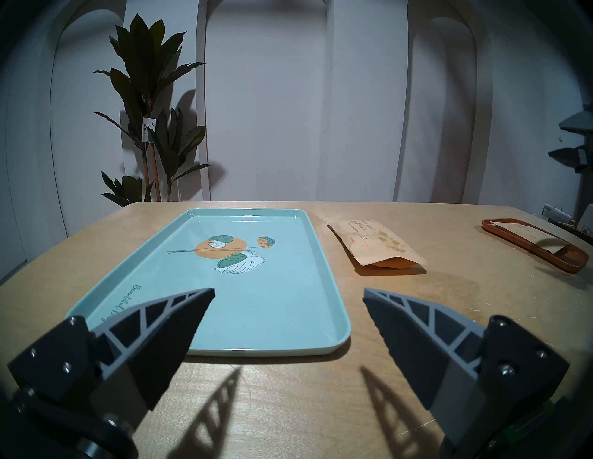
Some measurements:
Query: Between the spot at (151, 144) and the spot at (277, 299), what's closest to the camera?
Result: the spot at (277, 299)
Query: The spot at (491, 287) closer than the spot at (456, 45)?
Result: yes
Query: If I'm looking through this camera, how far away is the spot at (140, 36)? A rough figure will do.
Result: 32 in
